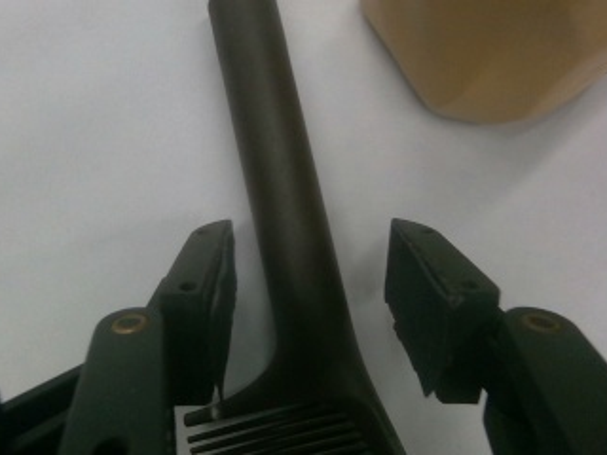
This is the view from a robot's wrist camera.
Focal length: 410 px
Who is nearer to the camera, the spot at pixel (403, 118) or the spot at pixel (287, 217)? The spot at pixel (287, 217)
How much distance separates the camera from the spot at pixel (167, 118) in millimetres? 115 mm
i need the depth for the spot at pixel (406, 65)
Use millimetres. 120 mm
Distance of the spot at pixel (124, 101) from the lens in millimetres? 113 mm
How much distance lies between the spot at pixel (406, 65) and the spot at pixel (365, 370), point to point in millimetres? 84 mm
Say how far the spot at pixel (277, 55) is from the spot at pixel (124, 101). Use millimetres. 49 mm
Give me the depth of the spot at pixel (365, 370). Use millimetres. 87 mm
